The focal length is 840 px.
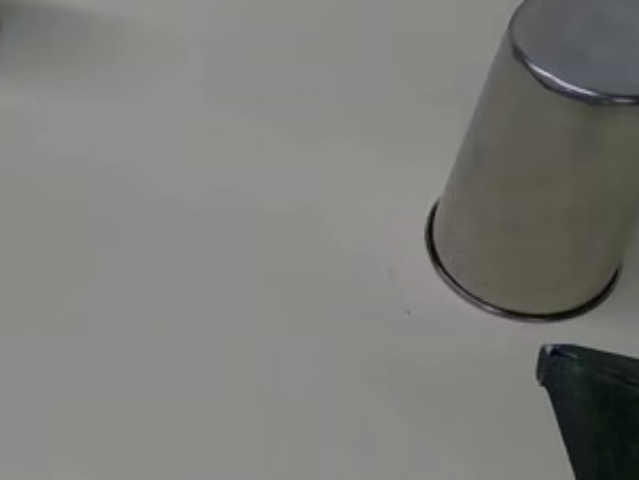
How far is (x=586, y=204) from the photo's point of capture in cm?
22.9

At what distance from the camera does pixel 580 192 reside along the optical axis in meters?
0.23

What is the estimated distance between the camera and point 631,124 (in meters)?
0.21

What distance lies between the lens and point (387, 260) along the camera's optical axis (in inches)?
10.50

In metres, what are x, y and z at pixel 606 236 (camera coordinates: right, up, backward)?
(0.075, 0.000, -0.239)

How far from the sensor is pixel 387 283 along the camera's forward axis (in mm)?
261

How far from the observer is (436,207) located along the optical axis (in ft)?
0.92

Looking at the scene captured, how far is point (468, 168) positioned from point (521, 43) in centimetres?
4.0

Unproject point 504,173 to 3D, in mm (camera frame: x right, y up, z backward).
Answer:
(47, 17, -230)

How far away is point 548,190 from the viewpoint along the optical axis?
22.7 cm

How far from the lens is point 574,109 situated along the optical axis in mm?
210

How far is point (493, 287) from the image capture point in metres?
0.25

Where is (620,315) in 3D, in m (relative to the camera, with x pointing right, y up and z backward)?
(0.086, -0.022, -0.258)
